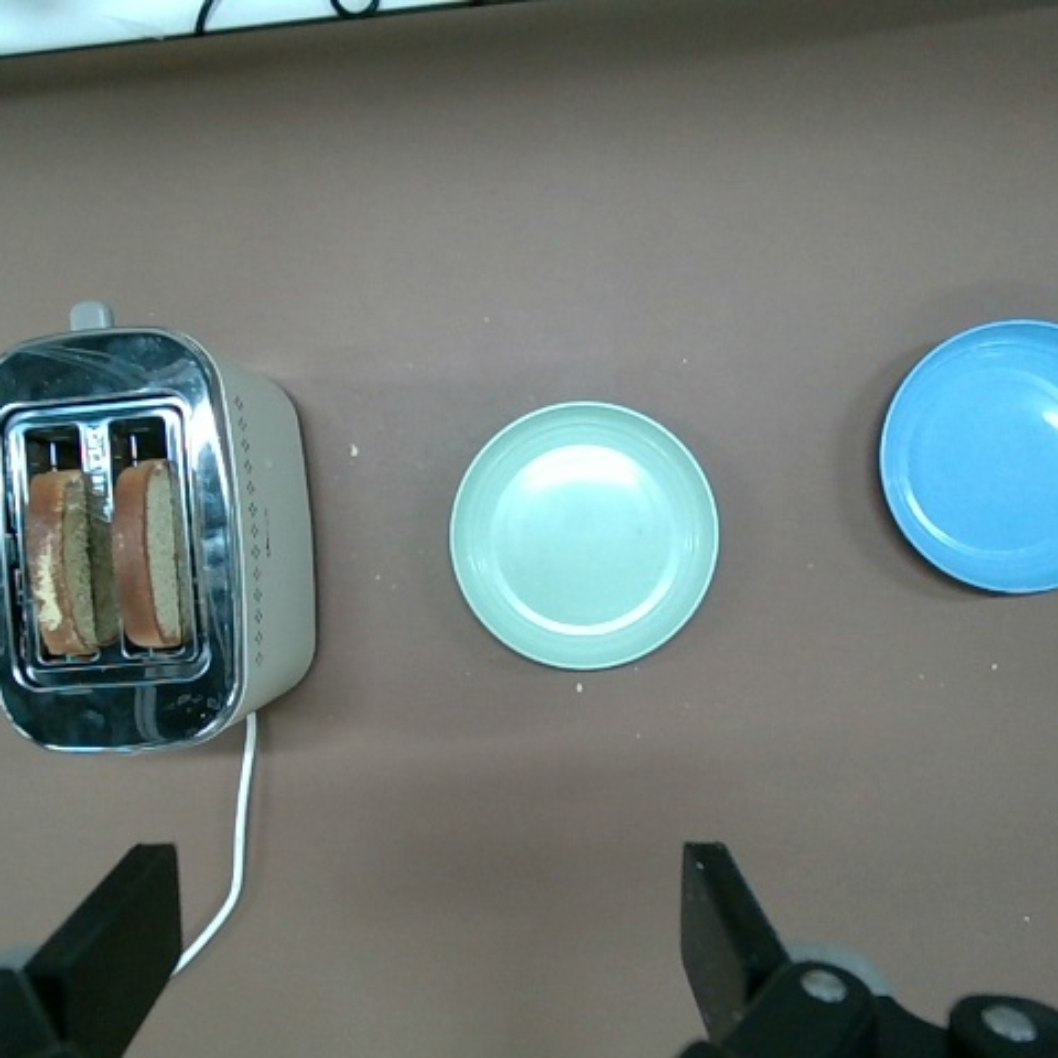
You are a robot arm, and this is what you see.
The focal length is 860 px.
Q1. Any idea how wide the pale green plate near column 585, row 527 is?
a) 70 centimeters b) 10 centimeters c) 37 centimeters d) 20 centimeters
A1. d

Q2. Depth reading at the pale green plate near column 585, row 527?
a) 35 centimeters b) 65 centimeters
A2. b

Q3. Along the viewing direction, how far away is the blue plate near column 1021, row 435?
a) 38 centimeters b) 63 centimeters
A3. b

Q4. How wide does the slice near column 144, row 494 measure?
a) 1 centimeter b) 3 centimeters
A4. b

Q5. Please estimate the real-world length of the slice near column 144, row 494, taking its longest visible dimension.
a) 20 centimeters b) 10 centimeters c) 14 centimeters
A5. b

